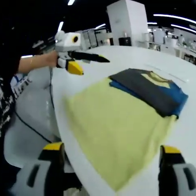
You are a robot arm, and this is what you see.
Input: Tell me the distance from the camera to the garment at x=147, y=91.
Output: 27 cm.
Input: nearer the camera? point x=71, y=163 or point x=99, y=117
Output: Point x=71, y=163.
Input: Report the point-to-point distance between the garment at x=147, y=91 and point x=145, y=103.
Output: 6 cm.
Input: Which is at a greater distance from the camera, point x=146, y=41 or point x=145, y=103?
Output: Point x=146, y=41.
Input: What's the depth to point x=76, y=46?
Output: 25 cm.
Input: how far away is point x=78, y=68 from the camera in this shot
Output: 19 cm.
